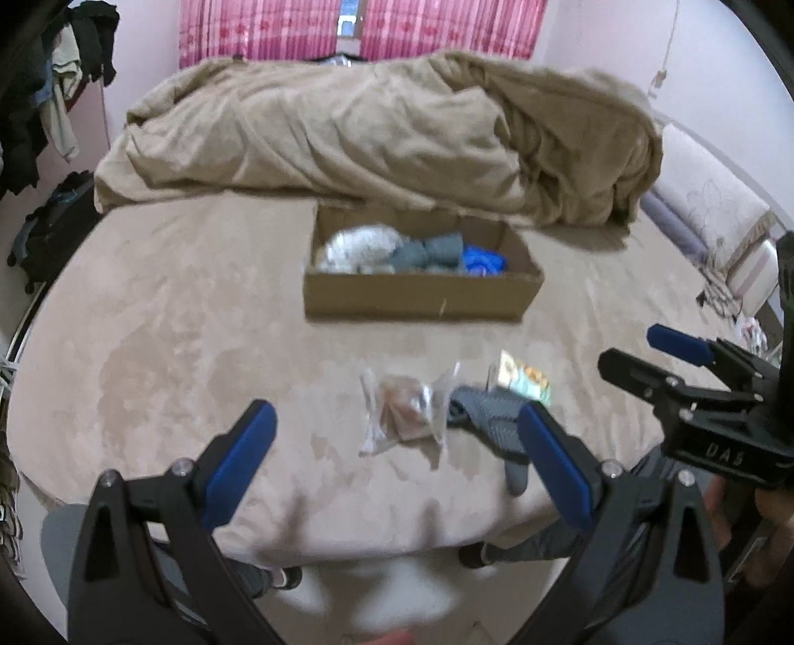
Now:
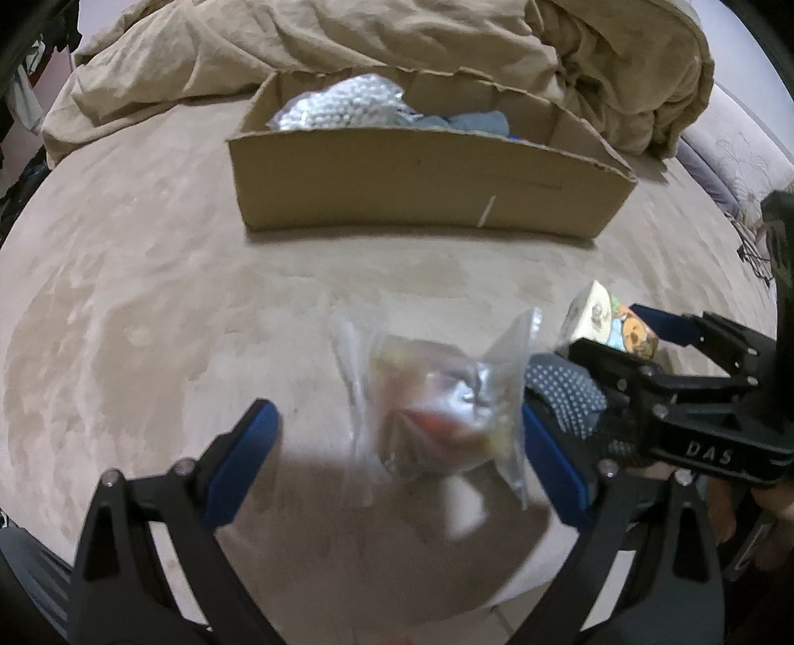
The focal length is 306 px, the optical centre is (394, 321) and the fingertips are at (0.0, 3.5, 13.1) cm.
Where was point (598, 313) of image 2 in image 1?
[508, 366]
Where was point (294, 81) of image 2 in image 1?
[329, 213]
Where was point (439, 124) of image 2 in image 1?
[418, 252]
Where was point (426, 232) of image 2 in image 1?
[409, 320]
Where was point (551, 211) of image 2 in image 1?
[484, 305]
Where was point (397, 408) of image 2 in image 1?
[389, 402]
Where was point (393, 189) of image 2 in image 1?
[391, 299]
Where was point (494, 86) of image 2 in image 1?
[458, 214]
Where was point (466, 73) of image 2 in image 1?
[439, 207]
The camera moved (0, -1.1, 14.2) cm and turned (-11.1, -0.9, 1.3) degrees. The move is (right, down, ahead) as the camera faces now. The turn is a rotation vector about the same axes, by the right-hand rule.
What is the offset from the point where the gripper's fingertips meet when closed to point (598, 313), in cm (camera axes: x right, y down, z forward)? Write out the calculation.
In image 1: (508, 366)
Lens distortion: too large to triangulate
Depth ≈ 14.0 cm
Right of the camera ≈ 11.2 cm
Down from the camera ≈ -0.4 cm
From the fingertips = (right, down, depth) - fingertips = (11.2, -0.4, 14.0) - (0.0, 3.5, 13.1) = (11.2, -3.9, 0.9) cm
Would closing now pinch that exact spot? no
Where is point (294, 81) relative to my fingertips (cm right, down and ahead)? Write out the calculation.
In image 1: (329, 213)
Lens distortion: too large to triangulate
Depth ≈ 16.9 cm
Right of the camera ≈ -7.6 cm
Down from the camera ≈ -18.2 cm
From the fingertips = (right, down, depth) - fingertips = (-7.6, -18.2, 16.9) - (0.0, 3.5, 13.1) = (-7.6, -21.7, 3.8) cm
Would closing now pinch that exact spot? no
